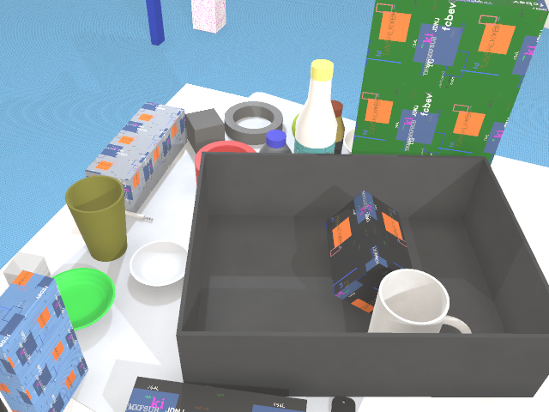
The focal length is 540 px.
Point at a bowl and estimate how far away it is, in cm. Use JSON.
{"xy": [85, 295], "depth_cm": 71.2}
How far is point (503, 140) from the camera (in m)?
2.448
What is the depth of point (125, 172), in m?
0.799
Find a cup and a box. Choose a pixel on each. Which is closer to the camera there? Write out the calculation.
Cup: pixel (101, 223), depth ≈ 70.1 cm
Box: pixel (142, 151), depth ≈ 83.7 cm
Depths: 70.1 < 83.7
Closer: cup
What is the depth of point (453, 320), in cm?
59.4
